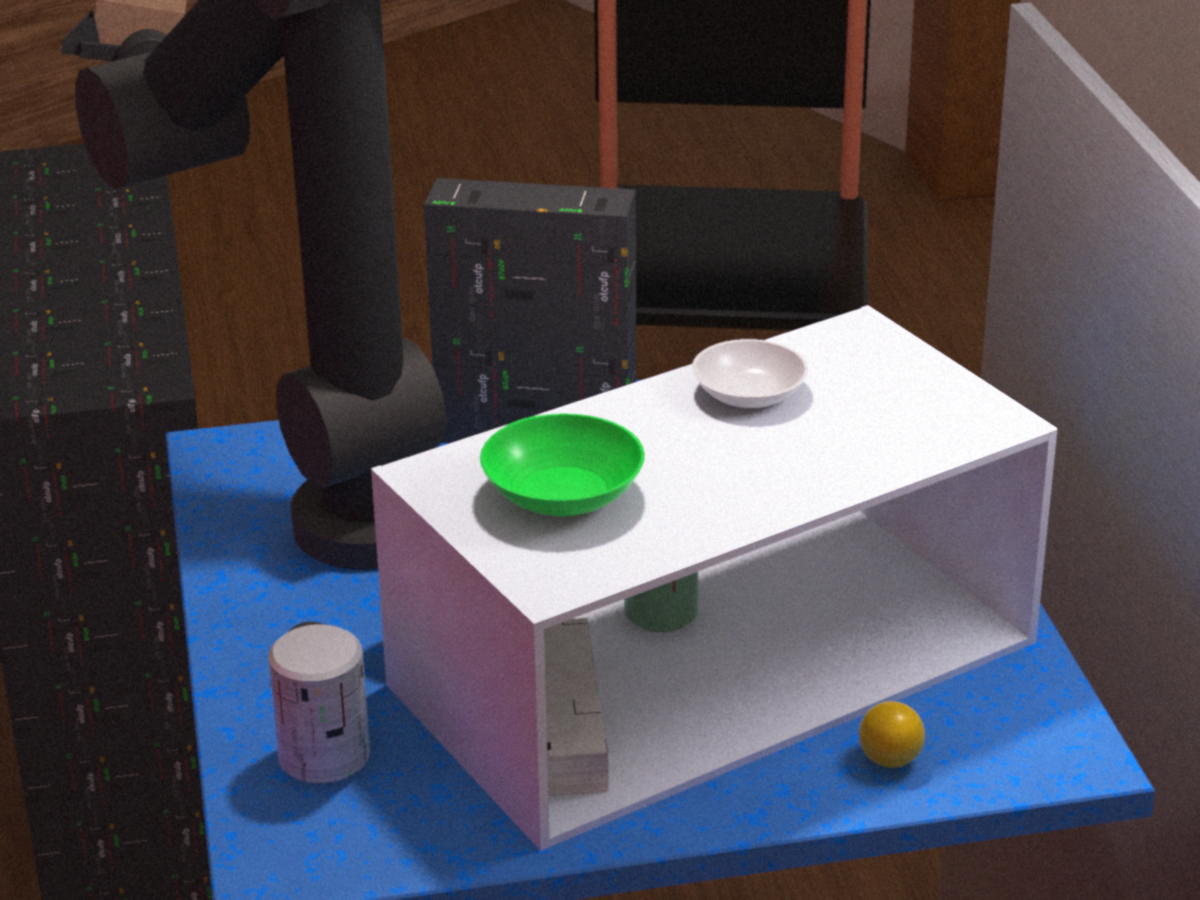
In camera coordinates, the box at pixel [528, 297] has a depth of 2.34 metres.
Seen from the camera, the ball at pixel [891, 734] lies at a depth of 1.98 metres.
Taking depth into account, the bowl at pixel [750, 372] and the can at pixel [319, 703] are 0.46 metres apart.
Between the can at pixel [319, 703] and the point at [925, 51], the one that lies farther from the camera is the point at [925, 51].
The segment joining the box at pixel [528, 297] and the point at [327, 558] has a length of 0.31 metres.
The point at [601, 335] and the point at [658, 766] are 0.51 metres apart.
